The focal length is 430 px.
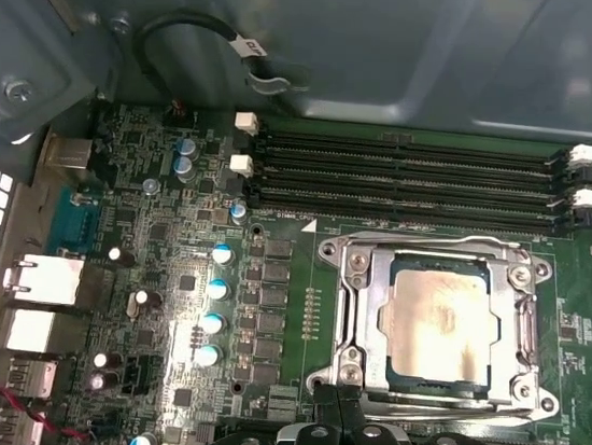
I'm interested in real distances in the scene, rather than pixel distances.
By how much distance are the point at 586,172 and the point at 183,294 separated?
0.177 m

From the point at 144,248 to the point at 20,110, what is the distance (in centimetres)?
7.0

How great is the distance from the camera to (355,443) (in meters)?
0.106

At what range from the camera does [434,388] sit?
6.62 inches

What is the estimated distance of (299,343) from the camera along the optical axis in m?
0.174

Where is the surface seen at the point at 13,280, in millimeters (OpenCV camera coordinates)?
(-101, 21, 153)

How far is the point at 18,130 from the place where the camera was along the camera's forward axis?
148 millimetres

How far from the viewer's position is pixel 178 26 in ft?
0.511

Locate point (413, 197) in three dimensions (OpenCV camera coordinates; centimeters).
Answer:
(5.3, -1.1, 19.0)

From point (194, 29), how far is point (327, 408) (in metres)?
0.139

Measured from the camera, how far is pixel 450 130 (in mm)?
202

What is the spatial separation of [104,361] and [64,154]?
8.2 cm

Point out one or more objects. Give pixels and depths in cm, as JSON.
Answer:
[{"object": "cpu cover", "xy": [365, 299], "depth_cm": 17.4}, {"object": "thin metal lever", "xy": [440, 409], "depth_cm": 16.5}]

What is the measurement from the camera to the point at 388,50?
159 millimetres

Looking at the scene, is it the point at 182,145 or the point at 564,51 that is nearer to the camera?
the point at 564,51

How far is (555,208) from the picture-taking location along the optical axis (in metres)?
0.183

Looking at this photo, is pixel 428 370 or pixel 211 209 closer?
pixel 428 370
